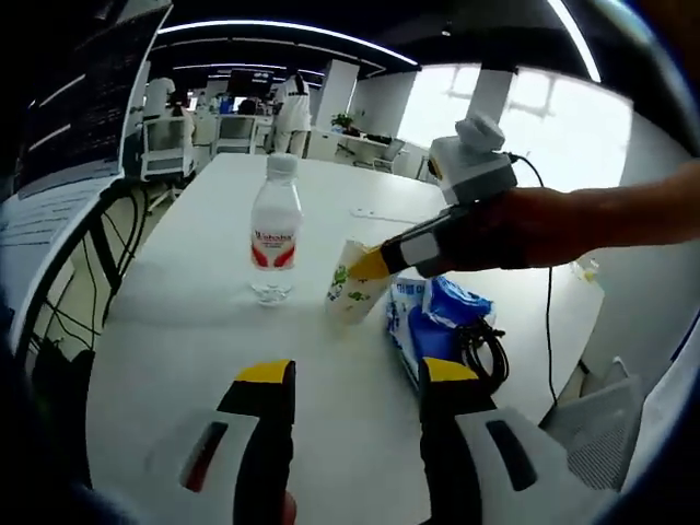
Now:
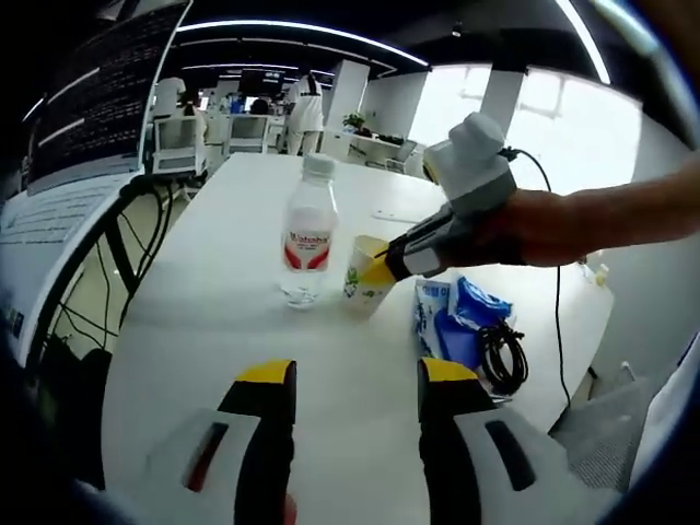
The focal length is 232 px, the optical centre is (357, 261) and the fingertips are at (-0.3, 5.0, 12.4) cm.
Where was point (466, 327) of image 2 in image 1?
[441, 325]
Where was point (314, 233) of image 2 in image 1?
[278, 231]
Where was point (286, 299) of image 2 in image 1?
[256, 296]
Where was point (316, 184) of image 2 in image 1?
[280, 183]
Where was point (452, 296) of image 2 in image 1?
[426, 294]
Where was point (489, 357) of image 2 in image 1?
[465, 357]
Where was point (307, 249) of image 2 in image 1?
[272, 247]
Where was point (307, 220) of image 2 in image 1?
[272, 218]
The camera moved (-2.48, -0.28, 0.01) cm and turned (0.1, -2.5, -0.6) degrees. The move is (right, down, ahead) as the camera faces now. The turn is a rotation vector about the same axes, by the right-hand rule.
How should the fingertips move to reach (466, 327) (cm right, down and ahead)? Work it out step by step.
Same point in image 1: (441, 325)
Lens distortion: too large to triangulate
Depth by eye ~ 28.8 cm
Right of the camera ~ 15.3 cm
Down from the camera ~ 9.3 cm
Offset = (right, down, depth) - fingertips = (15.3, 9.3, 28.8) - (-0.3, 5.0, 12.4) = (15.6, 4.3, 16.4) cm
Between the fingers? no
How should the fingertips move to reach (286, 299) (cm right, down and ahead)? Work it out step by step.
Same point in image 1: (256, 296)
Lens distortion: too large to triangulate
Depth by eye ~ 27.1 cm
Right of the camera ~ -8.7 cm
Down from the camera ~ 4.7 cm
Offset = (right, down, depth) - fingertips = (-8.7, 4.7, 27.1) - (-0.3, 5.0, 12.4) = (-8.4, -0.3, 14.7) cm
Between the fingers? no
